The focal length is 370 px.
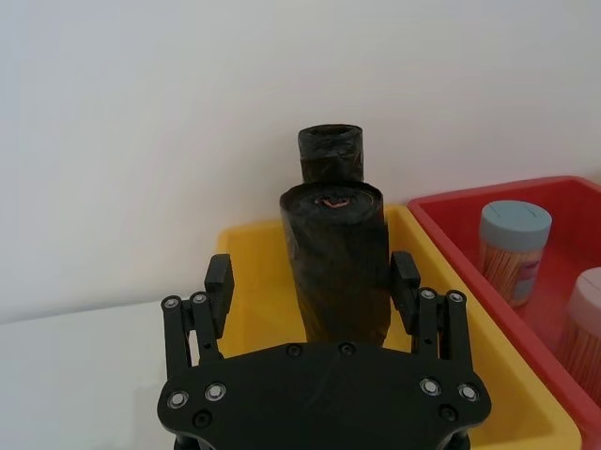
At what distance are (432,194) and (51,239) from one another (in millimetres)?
372

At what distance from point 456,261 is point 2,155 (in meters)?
0.375

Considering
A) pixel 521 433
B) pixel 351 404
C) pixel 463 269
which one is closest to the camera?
pixel 351 404

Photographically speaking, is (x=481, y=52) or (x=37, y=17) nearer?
(x=37, y=17)

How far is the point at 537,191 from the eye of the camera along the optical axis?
369 millimetres

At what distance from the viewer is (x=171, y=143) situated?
322 mm

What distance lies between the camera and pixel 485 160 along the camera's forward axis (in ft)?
1.235

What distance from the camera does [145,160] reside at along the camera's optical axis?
0.325 metres

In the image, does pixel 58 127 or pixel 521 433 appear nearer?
pixel 521 433

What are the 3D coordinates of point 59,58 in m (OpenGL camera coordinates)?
(-0.187, 0.124, -0.282)

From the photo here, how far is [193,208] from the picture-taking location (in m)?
0.355

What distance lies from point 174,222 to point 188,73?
138mm

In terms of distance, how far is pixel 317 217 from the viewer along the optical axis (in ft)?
0.498

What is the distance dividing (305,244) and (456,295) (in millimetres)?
66

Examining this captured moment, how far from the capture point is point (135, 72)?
0.961 feet

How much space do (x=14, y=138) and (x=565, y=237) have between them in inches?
20.28

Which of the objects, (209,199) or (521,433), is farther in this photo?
(209,199)

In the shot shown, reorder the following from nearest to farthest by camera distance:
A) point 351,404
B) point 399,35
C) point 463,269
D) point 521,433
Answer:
1. point 351,404
2. point 521,433
3. point 463,269
4. point 399,35

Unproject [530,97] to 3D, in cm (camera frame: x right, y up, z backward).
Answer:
(22.3, 12.0, -35.8)

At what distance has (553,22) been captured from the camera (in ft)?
1.094

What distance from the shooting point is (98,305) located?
0.372 m

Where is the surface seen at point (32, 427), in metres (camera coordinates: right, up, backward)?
(-0.197, -0.152, -0.268)

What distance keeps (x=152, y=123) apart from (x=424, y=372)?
288 mm
